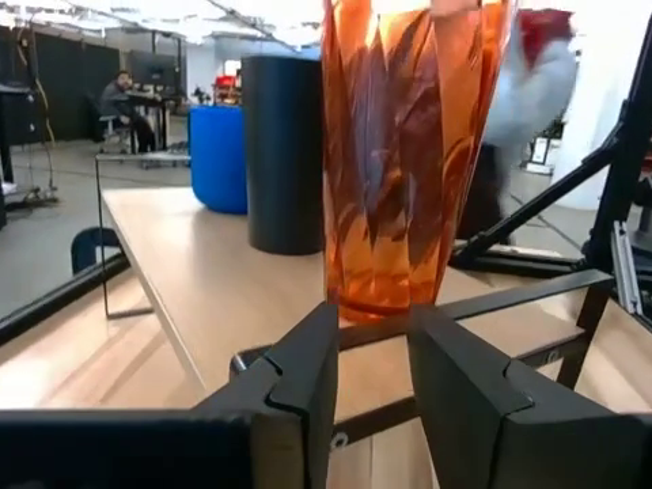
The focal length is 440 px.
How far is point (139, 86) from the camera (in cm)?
469.1
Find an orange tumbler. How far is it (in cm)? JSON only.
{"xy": [410, 60], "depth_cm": 17.4}
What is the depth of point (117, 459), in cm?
3.5
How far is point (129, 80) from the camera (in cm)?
467.0
